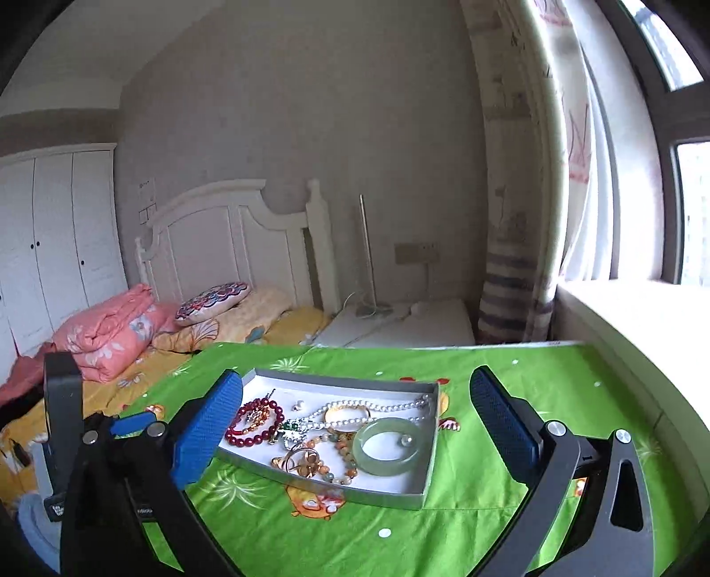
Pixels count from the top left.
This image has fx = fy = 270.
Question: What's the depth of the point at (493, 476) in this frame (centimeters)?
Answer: It's roughly 20.3 cm from the lens.

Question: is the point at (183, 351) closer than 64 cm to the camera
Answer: no

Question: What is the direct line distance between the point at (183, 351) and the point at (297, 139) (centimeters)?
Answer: Roughly 104.7 cm in a straight line.

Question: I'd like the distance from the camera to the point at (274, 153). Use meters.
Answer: The depth is 1.130 m.

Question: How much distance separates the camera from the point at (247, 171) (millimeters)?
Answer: 1191 mm, roughly.

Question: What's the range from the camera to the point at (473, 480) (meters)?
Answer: 0.205 m, roughly.

